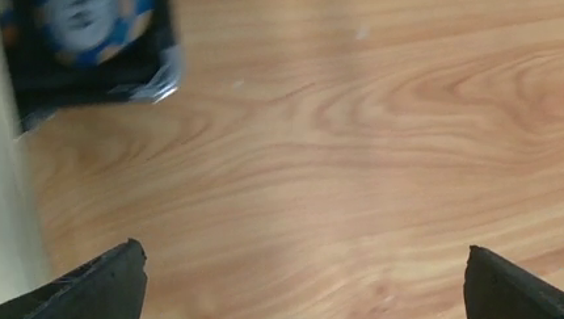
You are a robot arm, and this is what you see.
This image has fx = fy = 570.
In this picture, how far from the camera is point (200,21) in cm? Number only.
25.1
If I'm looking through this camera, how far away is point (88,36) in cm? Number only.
21.1
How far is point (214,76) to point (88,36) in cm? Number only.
6.0
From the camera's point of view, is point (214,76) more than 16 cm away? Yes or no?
Yes.
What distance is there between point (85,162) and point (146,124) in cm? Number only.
3.0
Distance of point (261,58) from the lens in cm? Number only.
26.0
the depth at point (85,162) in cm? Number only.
24.5
